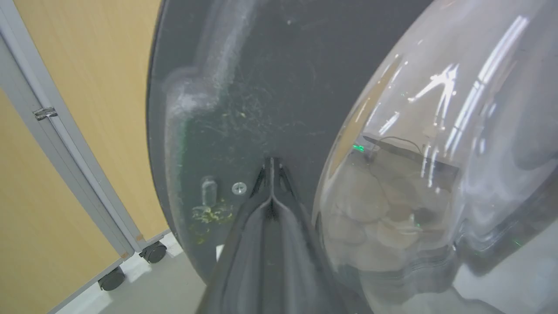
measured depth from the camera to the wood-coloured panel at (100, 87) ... 35.7 cm
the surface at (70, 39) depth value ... 30.6 cm
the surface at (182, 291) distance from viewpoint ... 58.9 cm
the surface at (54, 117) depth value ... 34.3 cm
